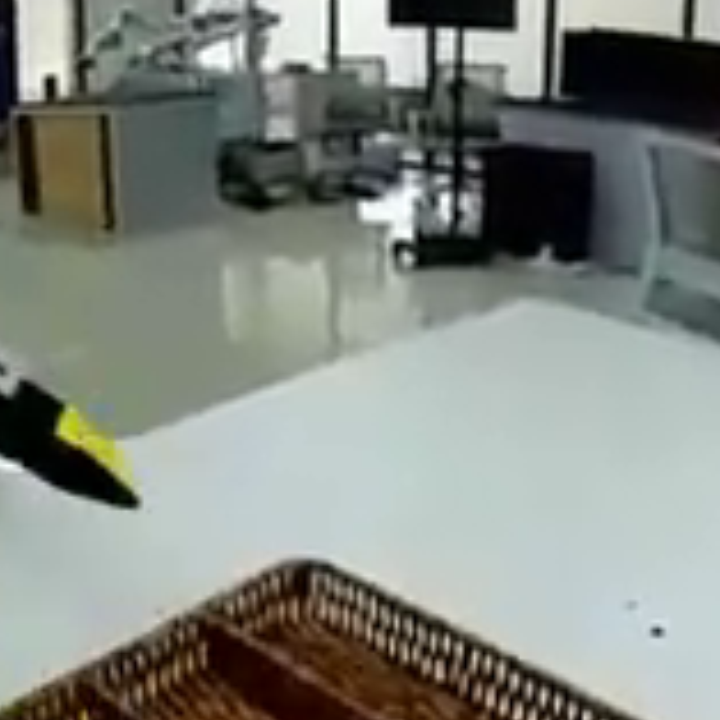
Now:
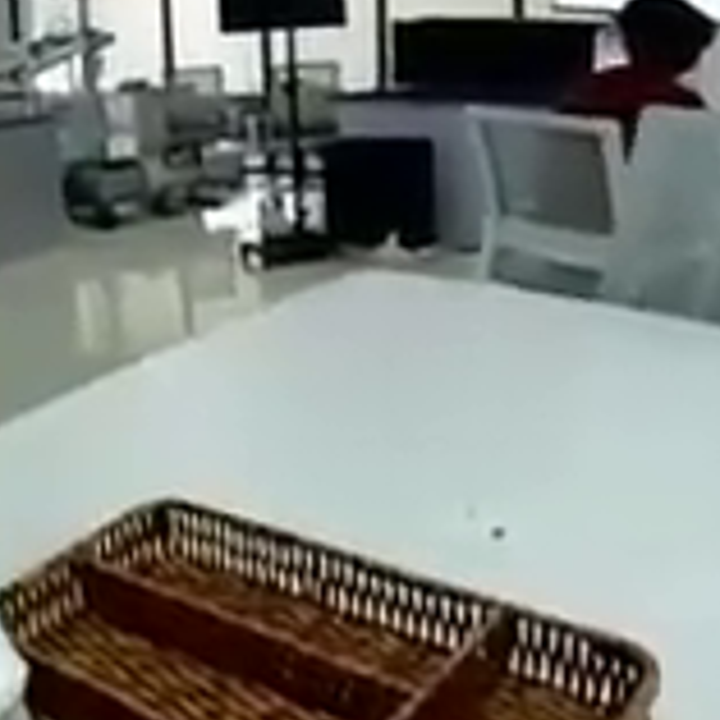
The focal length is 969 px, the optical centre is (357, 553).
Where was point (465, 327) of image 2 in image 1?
[626, 377]
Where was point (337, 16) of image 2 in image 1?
[507, 20]
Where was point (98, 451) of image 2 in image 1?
[235, 480]
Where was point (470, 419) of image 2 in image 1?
[634, 489]
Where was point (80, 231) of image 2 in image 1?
[230, 210]
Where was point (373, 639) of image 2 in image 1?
out of view
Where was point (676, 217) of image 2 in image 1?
out of view
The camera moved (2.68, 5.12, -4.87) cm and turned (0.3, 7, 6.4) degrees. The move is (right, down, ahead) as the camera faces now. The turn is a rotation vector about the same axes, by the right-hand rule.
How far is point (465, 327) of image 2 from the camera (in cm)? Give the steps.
Same point in image 1: (626, 377)
Lens distortion: too large to triangulate
Estimated depth ≈ 110.4 cm
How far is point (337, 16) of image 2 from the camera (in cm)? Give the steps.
Same point in image 1: (507, 20)
Lens distortion: too large to triangulate
Estimated depth ≈ 405.6 cm
